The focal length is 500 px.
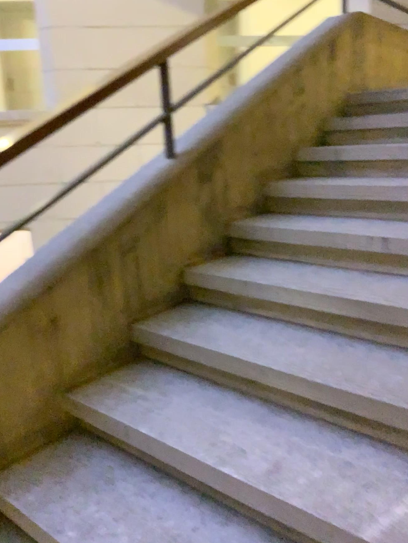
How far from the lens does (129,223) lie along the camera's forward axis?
6.44ft

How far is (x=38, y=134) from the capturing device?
1.71 m

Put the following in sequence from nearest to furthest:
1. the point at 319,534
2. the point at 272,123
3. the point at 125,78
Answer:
1. the point at 319,534
2. the point at 125,78
3. the point at 272,123

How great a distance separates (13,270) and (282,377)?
3.32ft

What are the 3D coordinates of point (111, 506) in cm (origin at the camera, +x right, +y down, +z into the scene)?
(-26, 65, 141)

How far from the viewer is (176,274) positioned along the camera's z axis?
219cm

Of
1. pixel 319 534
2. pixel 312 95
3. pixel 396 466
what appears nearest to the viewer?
pixel 319 534

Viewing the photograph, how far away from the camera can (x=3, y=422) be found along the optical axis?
1648mm

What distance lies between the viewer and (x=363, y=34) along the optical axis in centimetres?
345

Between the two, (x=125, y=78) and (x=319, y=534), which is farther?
(x=125, y=78)

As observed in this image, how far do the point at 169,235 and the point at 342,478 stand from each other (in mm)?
1218

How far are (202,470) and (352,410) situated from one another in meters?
0.45

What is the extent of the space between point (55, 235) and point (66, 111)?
0.46m

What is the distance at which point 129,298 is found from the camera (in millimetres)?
2018

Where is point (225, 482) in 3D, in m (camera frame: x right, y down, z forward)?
(0.06, 0.55, 1.32)

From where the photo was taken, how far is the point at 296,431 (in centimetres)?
145

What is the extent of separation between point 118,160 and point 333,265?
1.01m

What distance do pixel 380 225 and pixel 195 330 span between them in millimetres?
860

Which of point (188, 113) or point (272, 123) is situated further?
point (272, 123)

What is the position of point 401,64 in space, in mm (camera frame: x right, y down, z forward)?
(1538, -1613, 3869)

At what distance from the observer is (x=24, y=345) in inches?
65.9

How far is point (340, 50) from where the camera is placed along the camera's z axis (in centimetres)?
318

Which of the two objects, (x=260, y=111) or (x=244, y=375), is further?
(x=260, y=111)
